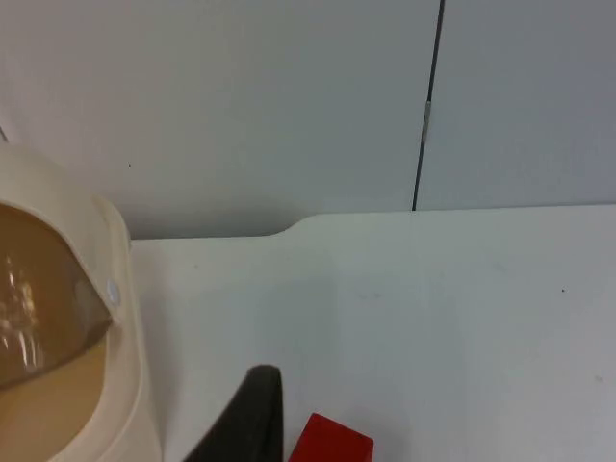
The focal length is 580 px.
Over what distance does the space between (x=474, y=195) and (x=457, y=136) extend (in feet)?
0.29

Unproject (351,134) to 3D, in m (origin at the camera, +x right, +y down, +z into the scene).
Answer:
(0.042, -0.107, 0.553)

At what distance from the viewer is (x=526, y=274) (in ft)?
1.88

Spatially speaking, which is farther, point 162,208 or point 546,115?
point 162,208

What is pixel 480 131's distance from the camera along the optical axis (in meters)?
0.55

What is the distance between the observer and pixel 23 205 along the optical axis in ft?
1.07

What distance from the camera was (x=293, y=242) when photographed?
0.62 metres

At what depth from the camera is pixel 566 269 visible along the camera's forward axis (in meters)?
0.57

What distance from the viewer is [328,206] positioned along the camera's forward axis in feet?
2.07

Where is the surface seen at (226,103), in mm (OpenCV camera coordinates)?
(-72, -130, 527)

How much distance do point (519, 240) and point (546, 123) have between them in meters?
0.12

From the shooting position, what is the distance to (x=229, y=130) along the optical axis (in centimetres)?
55.1

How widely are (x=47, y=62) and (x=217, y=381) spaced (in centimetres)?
30.7

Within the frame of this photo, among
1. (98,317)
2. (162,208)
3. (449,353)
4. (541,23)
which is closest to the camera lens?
(98,317)

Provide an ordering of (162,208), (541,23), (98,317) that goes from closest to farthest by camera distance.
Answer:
(98,317)
(541,23)
(162,208)

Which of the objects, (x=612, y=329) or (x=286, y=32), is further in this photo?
(x=612, y=329)

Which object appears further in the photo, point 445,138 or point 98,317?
point 445,138

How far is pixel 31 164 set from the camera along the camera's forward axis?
1.204ft

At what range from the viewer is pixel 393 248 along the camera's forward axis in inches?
23.79

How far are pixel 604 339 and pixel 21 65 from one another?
55.5 cm

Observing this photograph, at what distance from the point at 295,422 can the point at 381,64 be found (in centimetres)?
30.7

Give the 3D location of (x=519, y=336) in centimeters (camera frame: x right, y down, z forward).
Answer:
(19.0, 7.9, 52.9)

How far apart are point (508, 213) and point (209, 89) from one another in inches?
13.24
